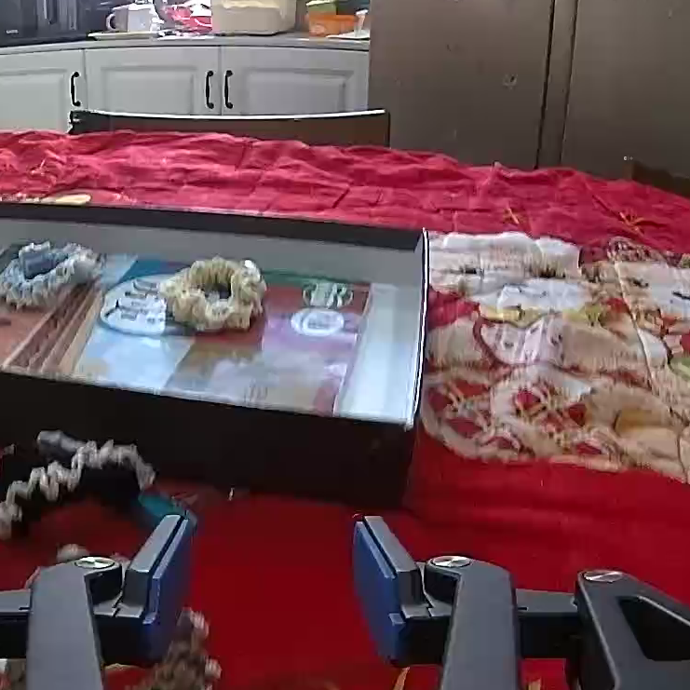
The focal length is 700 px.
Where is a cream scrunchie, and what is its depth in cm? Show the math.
Pixel: (194, 308)
Edges: (160, 294), (263, 294)
Span in the image = 263 − 160 = 103 px
Physical span ≈ 5.9 cm
Distance from the camera = focal length × physical span ÷ span in the image = 700 × 5.9 ÷ 103 = 40.1 cm
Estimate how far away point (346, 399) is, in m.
0.322
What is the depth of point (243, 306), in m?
0.382
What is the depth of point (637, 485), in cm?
27.5
